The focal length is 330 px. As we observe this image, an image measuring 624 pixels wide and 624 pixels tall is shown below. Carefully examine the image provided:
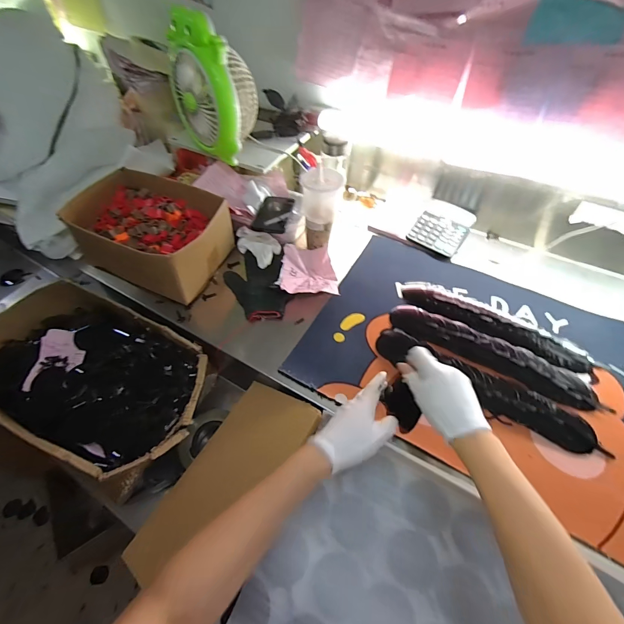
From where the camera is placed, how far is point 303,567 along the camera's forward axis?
1.451 ft

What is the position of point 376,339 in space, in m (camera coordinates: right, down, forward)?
(0.118, 0.050, 0.630)

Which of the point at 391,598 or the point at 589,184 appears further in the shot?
the point at 589,184

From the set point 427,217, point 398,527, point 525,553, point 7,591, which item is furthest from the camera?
point 7,591

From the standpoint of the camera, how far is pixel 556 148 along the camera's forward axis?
25.29 inches

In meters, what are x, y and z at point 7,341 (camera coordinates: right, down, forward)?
(-0.658, 0.062, 0.670)

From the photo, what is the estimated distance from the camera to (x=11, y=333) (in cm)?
67.6

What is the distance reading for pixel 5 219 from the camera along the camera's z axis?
2.818 ft

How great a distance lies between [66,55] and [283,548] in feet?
4.064

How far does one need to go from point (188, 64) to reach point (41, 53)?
19.58 inches

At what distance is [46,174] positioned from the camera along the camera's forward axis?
2.515 feet

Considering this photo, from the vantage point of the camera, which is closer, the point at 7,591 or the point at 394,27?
the point at 394,27

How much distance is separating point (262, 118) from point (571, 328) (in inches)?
34.27

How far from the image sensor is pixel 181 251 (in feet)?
1.939

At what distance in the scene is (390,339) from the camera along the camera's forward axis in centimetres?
62.7

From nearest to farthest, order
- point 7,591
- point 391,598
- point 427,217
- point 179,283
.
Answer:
point 391,598 < point 179,283 < point 427,217 < point 7,591

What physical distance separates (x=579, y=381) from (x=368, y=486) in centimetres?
39.5

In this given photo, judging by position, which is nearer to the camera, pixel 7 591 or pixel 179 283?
pixel 179 283

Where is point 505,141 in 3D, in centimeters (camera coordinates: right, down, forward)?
(38.5, -34.5, 66.9)

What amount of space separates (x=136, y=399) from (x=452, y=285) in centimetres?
68.0

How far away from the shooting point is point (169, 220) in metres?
0.728

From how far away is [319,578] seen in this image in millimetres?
439

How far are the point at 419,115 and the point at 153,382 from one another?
2.554ft
